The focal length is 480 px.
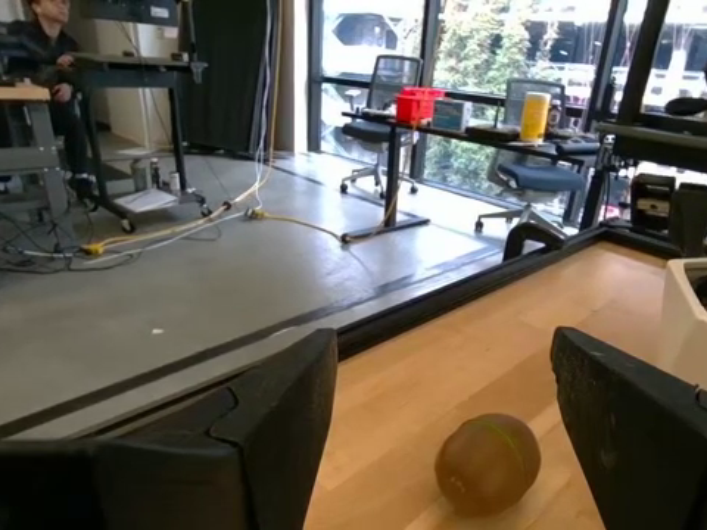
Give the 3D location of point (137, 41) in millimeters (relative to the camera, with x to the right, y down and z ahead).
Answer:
(-1333, -1390, 3114)

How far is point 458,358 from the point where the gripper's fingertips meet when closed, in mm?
319

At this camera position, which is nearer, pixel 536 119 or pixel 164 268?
pixel 536 119

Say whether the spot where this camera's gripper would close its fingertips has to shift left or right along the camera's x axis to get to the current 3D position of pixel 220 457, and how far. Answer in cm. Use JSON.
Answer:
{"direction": "left", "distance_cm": 3.7}

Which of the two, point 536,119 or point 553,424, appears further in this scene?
point 536,119

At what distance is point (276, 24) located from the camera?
3.940 m

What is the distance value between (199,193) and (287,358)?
3.383m

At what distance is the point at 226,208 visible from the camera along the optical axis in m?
3.342

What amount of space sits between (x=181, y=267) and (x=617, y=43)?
10.015ft

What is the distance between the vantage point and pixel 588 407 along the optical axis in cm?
8.4

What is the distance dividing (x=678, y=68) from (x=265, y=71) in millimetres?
2984

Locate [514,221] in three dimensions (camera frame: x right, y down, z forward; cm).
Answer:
(117.6, -31.6, 337.4)

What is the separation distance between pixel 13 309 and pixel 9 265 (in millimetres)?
491

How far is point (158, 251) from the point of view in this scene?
268.6 cm

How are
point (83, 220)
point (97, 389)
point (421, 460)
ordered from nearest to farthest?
point (421, 460), point (97, 389), point (83, 220)

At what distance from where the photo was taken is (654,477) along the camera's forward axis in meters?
0.065

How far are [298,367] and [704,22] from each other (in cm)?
338.0

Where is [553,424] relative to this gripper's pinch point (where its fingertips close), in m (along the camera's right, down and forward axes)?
(0.126, 0.098, 0.228)

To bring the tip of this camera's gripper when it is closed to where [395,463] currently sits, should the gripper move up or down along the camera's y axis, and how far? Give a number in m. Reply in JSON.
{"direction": "down", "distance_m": 0.106}

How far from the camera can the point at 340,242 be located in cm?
294.1

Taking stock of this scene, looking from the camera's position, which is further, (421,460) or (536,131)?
(536,131)

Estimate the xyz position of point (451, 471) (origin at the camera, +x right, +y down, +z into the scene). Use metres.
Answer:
(0.055, 0.116, 0.262)

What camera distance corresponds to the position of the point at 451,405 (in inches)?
13.91

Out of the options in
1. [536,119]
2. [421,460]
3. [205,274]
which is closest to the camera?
[421,460]

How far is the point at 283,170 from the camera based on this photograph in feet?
14.682

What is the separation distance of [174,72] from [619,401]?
3.072m

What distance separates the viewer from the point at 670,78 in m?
2.638
